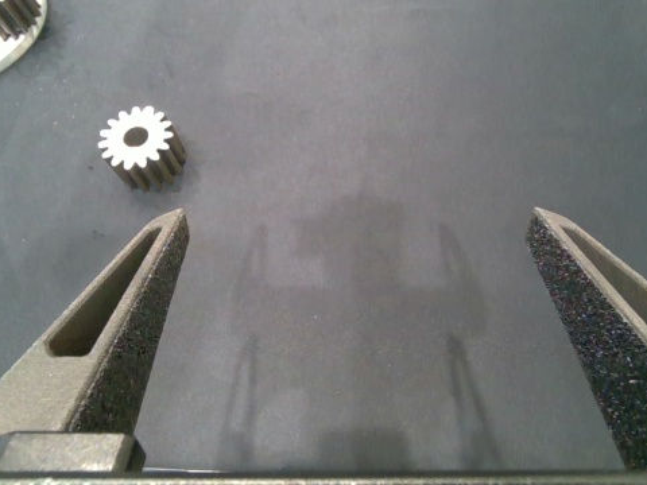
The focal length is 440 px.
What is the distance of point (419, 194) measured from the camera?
0.823 ft

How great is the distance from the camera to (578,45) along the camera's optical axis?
0.955 ft

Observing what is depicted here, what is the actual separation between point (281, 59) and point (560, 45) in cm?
18.6

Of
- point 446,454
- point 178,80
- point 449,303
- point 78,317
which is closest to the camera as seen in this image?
point 78,317

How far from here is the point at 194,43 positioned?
0.30 metres

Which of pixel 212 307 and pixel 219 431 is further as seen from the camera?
pixel 212 307

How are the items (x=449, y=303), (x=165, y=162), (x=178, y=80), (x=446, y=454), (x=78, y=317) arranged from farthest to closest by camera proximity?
(x=178, y=80)
(x=165, y=162)
(x=449, y=303)
(x=446, y=454)
(x=78, y=317)

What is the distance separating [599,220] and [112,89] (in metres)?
0.31

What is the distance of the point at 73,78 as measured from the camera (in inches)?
11.36

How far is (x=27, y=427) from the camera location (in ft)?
0.21

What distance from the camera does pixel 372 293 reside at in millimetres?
229

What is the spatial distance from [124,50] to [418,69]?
0.656 feet

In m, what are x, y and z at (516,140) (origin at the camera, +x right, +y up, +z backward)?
(0.116, 0.061, -0.263)

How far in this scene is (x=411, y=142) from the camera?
264 millimetres

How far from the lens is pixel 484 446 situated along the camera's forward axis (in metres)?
0.20

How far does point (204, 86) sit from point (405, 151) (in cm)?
13.7

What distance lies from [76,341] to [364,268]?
167 millimetres

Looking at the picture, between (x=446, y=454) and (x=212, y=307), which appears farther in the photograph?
(x=212, y=307)

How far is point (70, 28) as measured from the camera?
0.31 m

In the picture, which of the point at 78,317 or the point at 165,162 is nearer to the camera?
the point at 78,317

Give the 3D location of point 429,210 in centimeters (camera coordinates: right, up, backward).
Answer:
(5.9, 1.8, -24.7)

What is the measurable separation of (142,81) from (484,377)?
27.2 centimetres

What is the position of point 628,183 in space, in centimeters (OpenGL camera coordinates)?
(17.5, 3.4, -25.1)
